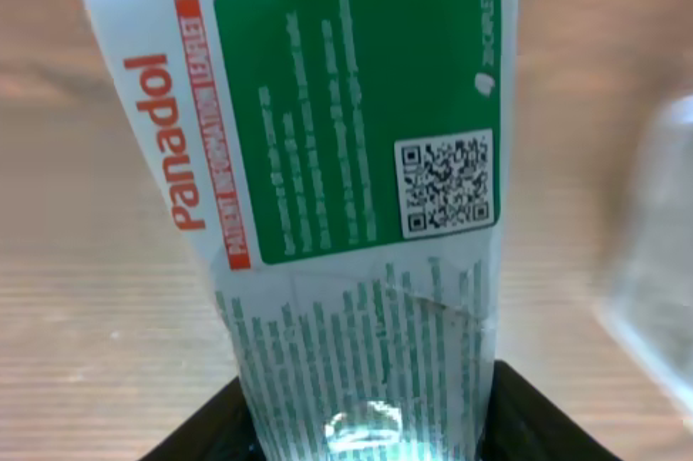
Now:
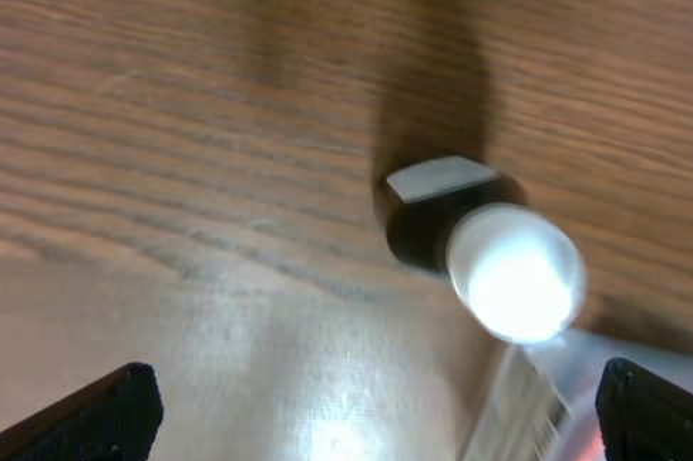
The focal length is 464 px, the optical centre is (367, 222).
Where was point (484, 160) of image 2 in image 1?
out of view
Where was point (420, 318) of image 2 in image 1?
[545, 101]
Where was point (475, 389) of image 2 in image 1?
[620, 189]
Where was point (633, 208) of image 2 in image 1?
out of view
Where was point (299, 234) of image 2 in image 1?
hidden
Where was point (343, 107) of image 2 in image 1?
out of view
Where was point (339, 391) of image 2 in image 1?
hidden
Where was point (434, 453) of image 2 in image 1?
[573, 278]
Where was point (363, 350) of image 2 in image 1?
hidden
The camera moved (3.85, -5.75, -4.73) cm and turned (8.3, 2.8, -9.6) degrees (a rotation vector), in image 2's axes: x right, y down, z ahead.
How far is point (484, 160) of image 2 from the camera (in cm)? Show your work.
In image 1: out of view, so can't triangulate
Depth ≈ 21.8 cm
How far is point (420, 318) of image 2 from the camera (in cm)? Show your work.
In image 1: (545, 101)
Lens distortion: small
With the camera's turn undone = (545, 101) rotated by (-8.3, -2.8, 9.6) degrees = (527, 200)
Parallax in y = 200 - 318 = -118 px
Pixels from centre = 200 - 222 = -22 px
Depth = (focal length · move down - pixels from centre · move ahead) / parallax = (464 · (-5.75) - (-22) · (-4.73)) / (-118) = (-2668 - 104.06) / (-118) = -2772.06 / (-118) = 23.5 cm
